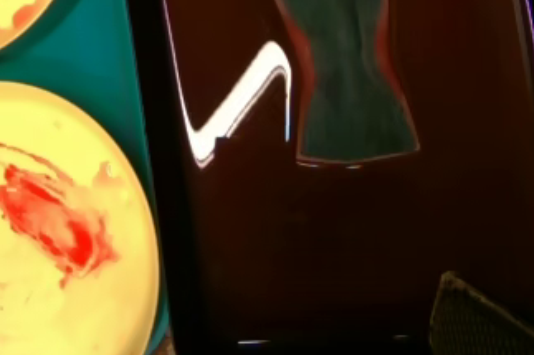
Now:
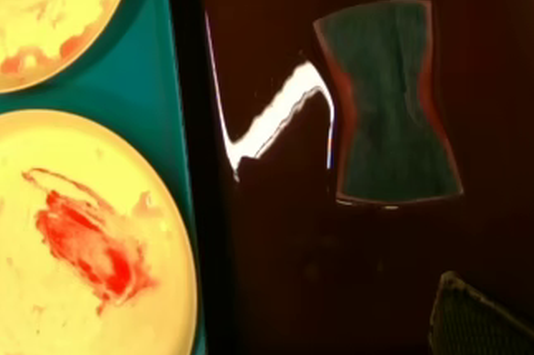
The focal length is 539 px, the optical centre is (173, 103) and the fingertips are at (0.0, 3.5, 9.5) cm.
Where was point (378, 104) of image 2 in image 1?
[335, 63]
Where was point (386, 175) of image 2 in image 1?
[344, 135]
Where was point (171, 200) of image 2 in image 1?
[130, 169]
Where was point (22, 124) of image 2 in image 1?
out of view
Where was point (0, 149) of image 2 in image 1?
out of view
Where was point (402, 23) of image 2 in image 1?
out of view
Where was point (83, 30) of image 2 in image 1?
out of view
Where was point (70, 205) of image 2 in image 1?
[29, 179]
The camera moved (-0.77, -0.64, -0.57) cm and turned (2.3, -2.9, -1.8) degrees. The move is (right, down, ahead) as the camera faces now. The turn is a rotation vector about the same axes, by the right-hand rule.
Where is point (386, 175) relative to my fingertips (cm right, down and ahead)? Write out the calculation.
Same point in image 1: (344, 135)
Lens distortion: small
Corrected for the turn = (344, 135) rotated by (-2.3, 2.9, 1.8) degrees = (374, 163)
Parallax in x = 374 - 386 = -12 px
Pixels from centre = 374 - 173 = 201 px
Depth = (focal length × move right - pixels from centre × move ahead) / parallax = (539 × (-0.77) - 201 × (-0.57)) / (-12) = (-415.03 - (-114.57)) / (-12) = -300.46 / (-12) = 25.0 cm
Right of the camera = (x - centre x) × depth / focal length = (386 - 173) × 25.0 / 539 = 9.9 cm
Down from the camera = (y - centre y) × depth / focal length = (175 - 103) × 25.0 / 539 = 3.3 cm
From the fingertips = (right, down, depth) - fingertips = (9.9, 3.3, 25.0) - (0.0, 3.5, 9.5) = (9.9, -0.2, 15.5) cm
Between the fingers? no
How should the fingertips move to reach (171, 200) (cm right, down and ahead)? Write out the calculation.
Same point in image 1: (130, 169)
Lens distortion: small
Corrected for the turn = (130, 169) rotated by (-2.3, 2.9, 1.8) degrees = (155, 190)
Parallax in x = 155 - 171 = -16 px
Pixels from centre = 155 - 173 = -18 px
Depth = (focal length × move right - pixels from centre × move ahead) / parallax = (539 × (-0.77) - (-18) × (-0.57)) / (-16) = (-415.03 - 10.26) / (-16) = -425.29 / (-16) = 26.6 cm
Right of the camera = (x - centre x) × depth / focal length = (171 - 173) × 26.6 / 539 = -0.1 cm
Down from the camera = (y - centre y) × depth / focal length = (200 - 103) × 26.6 / 539 = 4.8 cm
From the fingertips = (right, down, depth) - fingertips = (-0.1, 4.8, 26.6) - (0.0, 3.5, 9.5) = (-0.1, 1.3, 17.1) cm
Between the fingers? no
